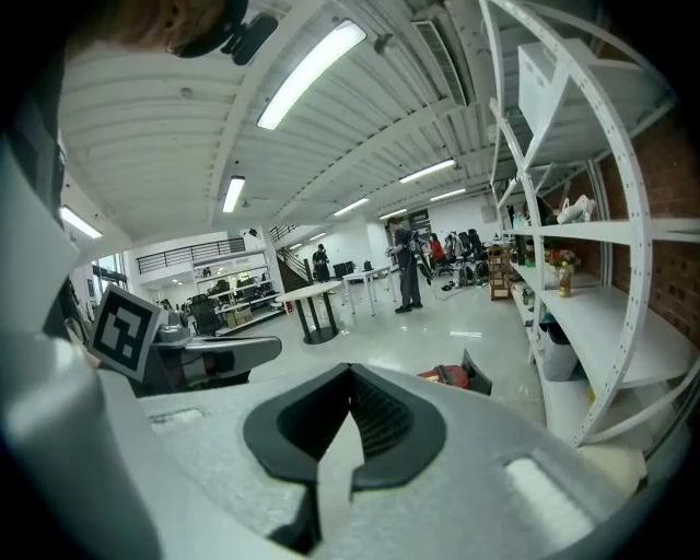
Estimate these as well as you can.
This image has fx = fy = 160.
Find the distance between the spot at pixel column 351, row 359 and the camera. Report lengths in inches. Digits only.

67.7

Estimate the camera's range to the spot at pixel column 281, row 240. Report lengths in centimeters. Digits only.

505.8

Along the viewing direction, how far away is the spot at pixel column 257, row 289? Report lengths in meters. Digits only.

4.218

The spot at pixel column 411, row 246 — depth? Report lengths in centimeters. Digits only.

250.6

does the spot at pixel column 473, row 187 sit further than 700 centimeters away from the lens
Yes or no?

no

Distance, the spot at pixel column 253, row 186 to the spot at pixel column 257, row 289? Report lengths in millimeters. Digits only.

2676

